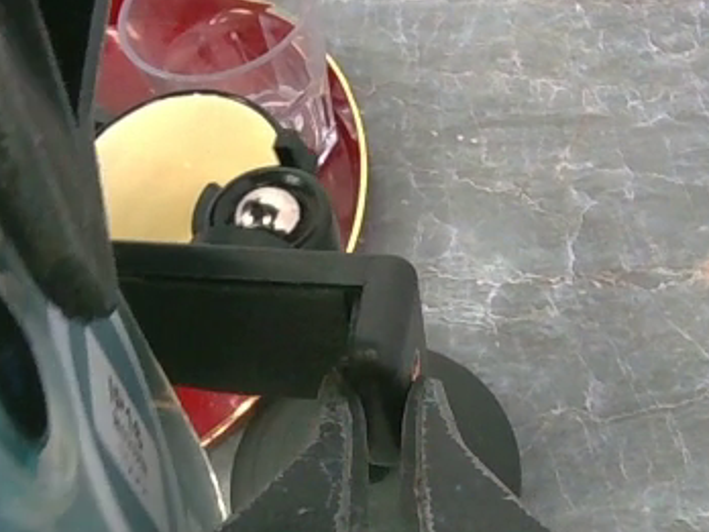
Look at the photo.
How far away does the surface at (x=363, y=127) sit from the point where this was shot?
It's 40.8 centimetres away.
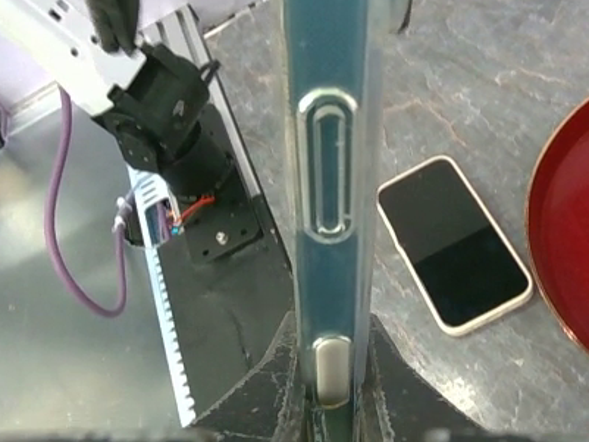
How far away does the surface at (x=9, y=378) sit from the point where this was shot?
It's 56.1 centimetres away.
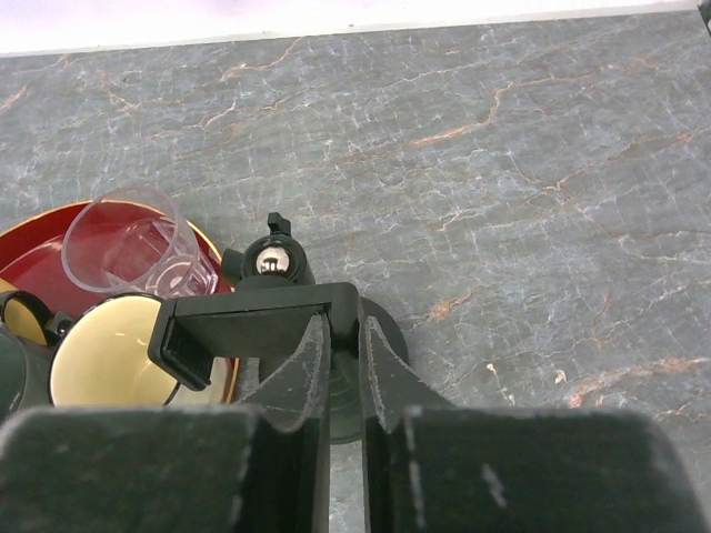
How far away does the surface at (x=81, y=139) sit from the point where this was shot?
It's 47.5 centimetres away.
